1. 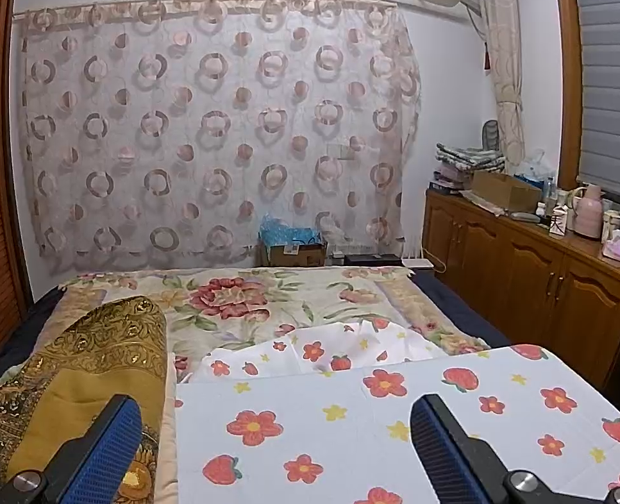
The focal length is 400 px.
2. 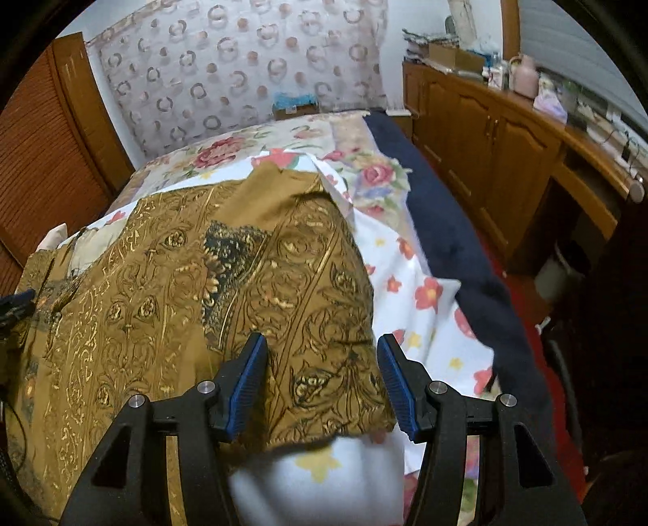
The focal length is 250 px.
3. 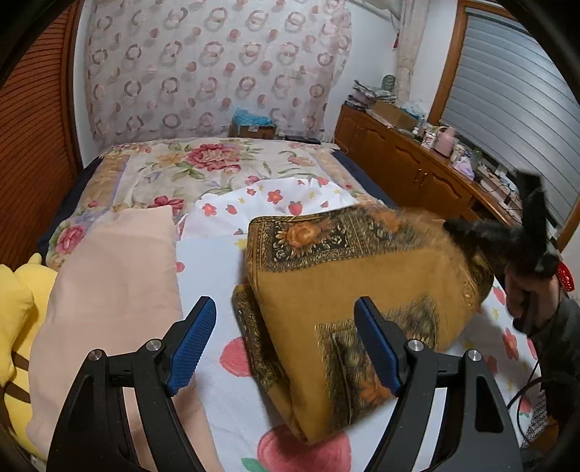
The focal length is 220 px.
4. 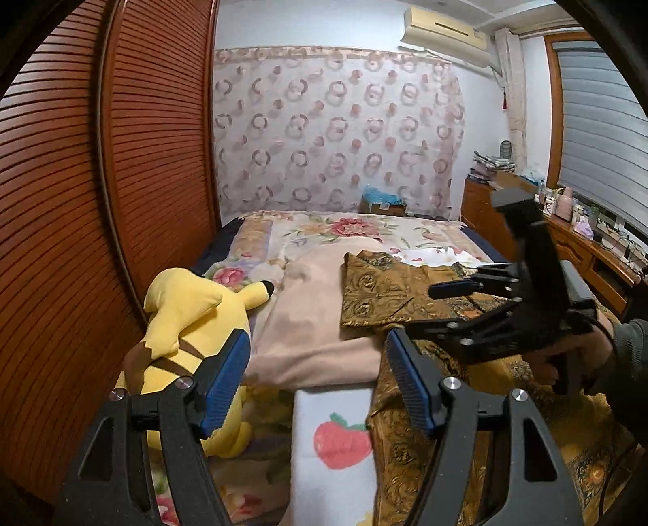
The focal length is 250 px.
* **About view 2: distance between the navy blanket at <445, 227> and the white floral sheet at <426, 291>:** 0.8 ft
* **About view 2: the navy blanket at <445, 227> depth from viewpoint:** 1.7 ft
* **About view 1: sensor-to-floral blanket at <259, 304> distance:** 4.1 ft
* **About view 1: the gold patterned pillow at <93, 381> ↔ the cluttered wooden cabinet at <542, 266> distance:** 5.4 ft
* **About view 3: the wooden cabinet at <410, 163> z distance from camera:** 4.2 ft
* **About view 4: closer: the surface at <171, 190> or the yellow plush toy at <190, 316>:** The yellow plush toy at <190, 316>
